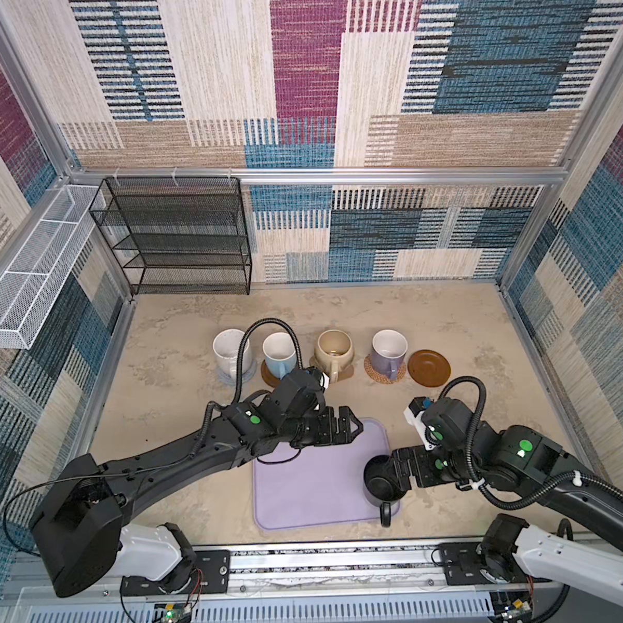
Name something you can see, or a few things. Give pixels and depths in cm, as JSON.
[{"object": "white mug purple handle", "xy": [389, 347], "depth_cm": 101.5}, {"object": "woven rattan round coaster", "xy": [379, 377], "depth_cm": 101.2}, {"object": "dark brown round coaster", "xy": [431, 369], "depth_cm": 102.9}, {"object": "black wire shelf rack", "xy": [166, 235], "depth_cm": 111.5}, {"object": "aluminium front rail", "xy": [375, 574], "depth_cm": 74.9}]
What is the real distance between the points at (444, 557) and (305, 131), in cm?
93.4
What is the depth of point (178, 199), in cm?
102.9
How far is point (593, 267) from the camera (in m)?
0.89
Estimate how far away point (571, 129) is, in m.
0.90
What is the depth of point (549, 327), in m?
1.06
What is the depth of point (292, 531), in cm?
79.7
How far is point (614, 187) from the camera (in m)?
0.82
